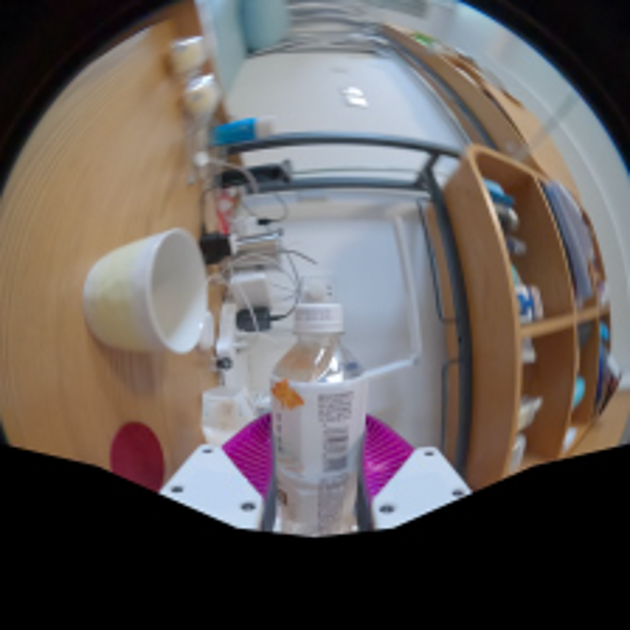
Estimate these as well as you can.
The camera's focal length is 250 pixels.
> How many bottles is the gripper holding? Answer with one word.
One
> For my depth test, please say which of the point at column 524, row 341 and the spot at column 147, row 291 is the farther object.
the point at column 524, row 341
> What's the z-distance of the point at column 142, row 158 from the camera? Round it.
7 inches
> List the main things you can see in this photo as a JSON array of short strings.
["clear plastic bottle with a white cap", "cup", "dark red round object", "cables and plugs", "wooden shelf unit", "grey metal frame", "wooden surface", "magenta and white gripper"]
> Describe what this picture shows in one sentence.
A gripper with magenta fingers holds a clear plastic bottle with a white cap, with a cup on a wooden surface to the left, cables in the middle and a wooden shelf unit to the right.
